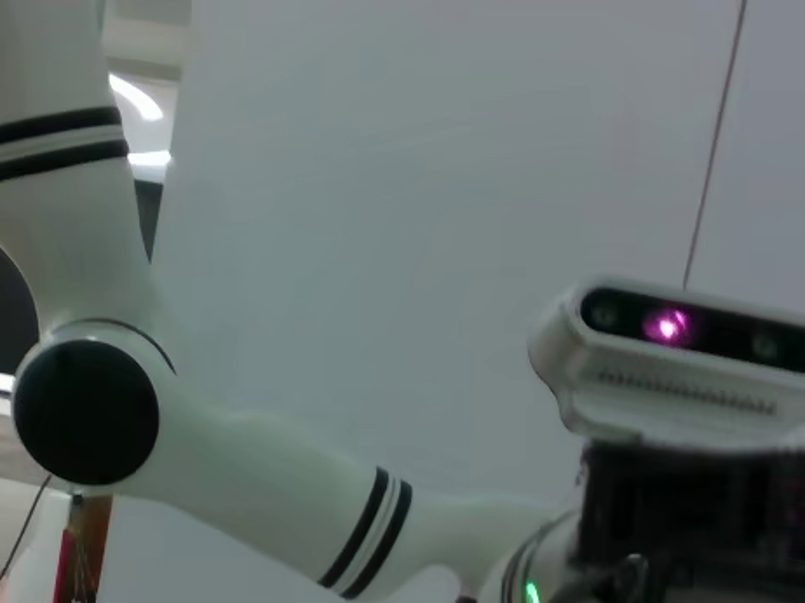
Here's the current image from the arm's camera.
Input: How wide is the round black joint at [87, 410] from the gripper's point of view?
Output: Maybe 2.1 inches.
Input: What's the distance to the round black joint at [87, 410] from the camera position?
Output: Around 15.1 inches.
